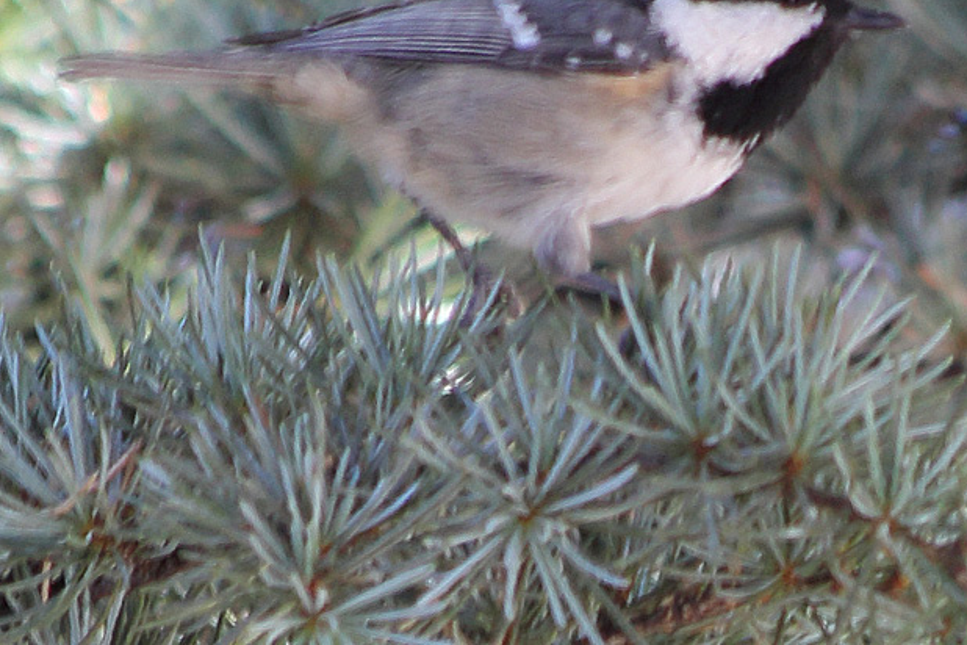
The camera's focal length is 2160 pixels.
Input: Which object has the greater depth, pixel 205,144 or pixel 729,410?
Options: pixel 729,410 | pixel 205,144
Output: pixel 205,144
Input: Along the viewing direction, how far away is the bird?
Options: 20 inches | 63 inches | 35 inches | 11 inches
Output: 11 inches
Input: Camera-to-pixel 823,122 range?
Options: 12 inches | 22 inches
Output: 12 inches
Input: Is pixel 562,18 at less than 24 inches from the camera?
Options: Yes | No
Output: Yes
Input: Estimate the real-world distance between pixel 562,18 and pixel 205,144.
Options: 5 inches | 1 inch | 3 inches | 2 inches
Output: 2 inches
